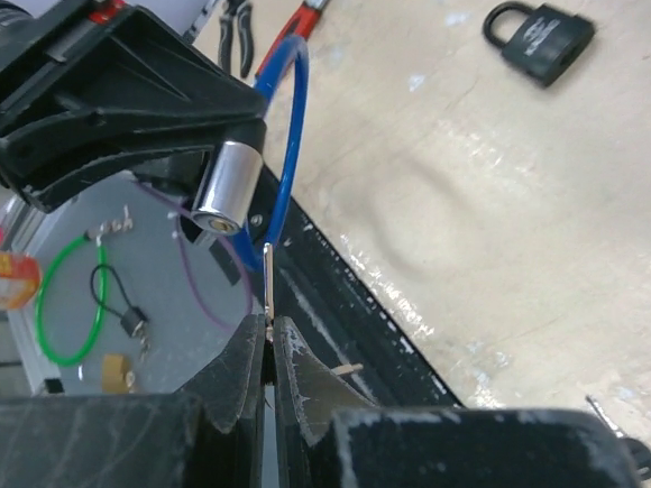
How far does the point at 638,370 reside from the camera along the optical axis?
0.39 metres

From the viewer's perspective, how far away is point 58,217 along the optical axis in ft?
2.69

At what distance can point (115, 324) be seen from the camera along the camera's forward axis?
69.5 centimetres

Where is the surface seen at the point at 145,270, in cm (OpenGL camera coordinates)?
(-26.0, -3.9, -67.8)

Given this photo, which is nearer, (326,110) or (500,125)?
(500,125)

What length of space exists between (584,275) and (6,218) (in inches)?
42.59

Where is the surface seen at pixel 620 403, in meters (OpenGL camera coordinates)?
(0.220, -0.120, -0.388)

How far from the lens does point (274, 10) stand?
62.1 cm

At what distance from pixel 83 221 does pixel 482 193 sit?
2.055 ft

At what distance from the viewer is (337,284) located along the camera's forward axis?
1.709 ft

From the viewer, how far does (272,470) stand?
0.259 feet

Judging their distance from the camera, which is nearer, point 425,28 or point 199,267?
point 425,28

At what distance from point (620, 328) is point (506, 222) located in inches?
4.65

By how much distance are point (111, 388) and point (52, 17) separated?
1.927 feet

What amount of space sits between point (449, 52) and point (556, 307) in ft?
0.86

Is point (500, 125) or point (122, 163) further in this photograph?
point (500, 125)

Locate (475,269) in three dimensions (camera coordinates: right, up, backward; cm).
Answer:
(13.3, -2.3, -45.4)

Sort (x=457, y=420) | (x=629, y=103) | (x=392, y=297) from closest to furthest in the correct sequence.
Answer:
(x=457, y=420) → (x=629, y=103) → (x=392, y=297)

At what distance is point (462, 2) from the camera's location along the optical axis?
492 mm

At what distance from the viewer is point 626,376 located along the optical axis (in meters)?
0.39

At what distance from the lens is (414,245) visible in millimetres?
486

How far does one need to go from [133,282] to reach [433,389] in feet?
1.48

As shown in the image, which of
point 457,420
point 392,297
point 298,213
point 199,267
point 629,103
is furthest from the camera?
point 199,267
